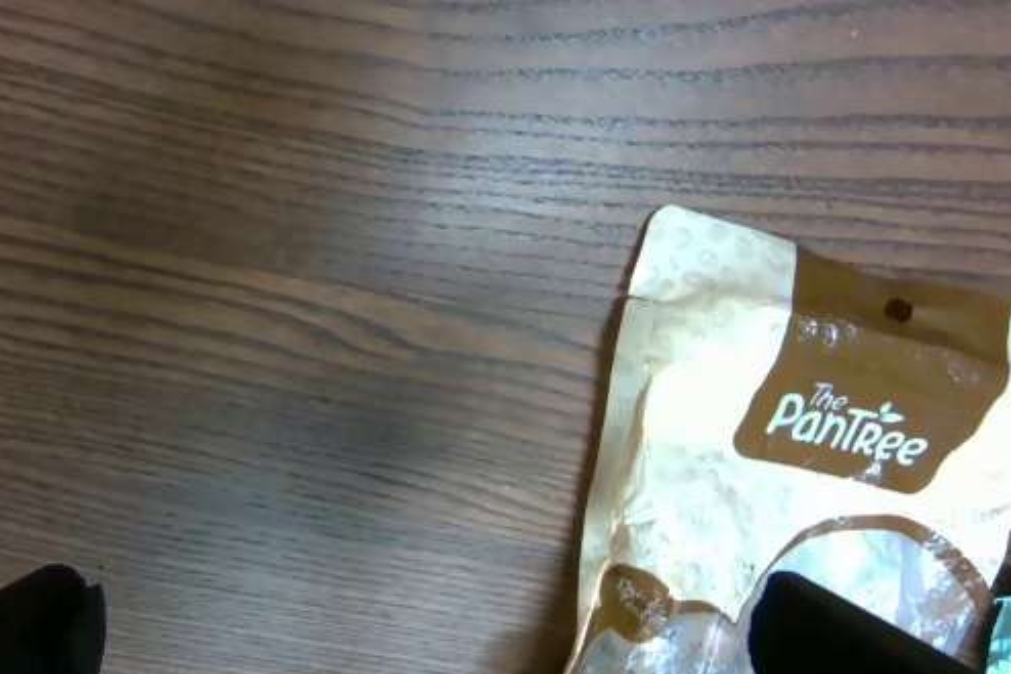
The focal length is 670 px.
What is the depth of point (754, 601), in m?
0.202
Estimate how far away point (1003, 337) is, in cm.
19.4
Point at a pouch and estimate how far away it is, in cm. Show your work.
Position in the image: (799, 511)
Opposite edges: (593, 469), (1004, 557)
Apparent size = √((1004 − 593)² + (557 − 469)²) = 420 px
Real size ≈ 13.6 cm
Depth = focal length × real size ÷ apparent size = 670 × 13.6 ÷ 420 = 21.7 cm
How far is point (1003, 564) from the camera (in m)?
0.227
